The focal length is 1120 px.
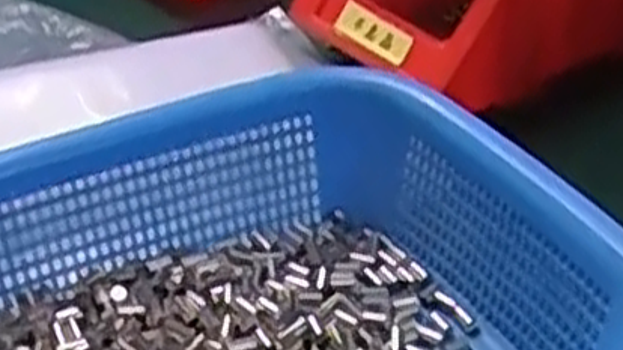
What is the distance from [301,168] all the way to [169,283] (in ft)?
0.245

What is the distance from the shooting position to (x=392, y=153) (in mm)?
452

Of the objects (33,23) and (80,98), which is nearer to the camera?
(80,98)

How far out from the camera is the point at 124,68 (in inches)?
22.82

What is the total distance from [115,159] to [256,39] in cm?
20.1

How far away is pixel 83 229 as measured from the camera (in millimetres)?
431

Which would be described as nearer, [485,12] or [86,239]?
[86,239]

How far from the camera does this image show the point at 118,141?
0.432m

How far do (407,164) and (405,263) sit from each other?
4.1 centimetres

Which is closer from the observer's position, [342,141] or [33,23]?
[342,141]

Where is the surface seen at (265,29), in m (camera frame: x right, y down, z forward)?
(-0.026, -0.082, 0.623)

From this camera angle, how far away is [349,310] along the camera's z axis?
42.7cm

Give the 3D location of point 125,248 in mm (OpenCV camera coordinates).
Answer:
(-73, 29, 443)

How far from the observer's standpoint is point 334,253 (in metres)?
0.462

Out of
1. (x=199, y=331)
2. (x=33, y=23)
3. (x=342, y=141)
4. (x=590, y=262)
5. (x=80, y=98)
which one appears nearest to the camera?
(x=590, y=262)

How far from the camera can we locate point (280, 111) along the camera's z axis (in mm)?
451

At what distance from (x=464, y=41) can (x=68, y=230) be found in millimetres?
200

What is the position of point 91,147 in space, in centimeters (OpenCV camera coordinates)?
(-8.5, -1.0, 42.9)

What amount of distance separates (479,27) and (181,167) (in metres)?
0.158

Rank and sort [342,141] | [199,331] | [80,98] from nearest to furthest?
[199,331] → [342,141] → [80,98]

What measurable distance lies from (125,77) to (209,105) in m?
0.151

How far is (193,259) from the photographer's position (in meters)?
0.444

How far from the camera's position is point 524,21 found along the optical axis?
52.3 centimetres
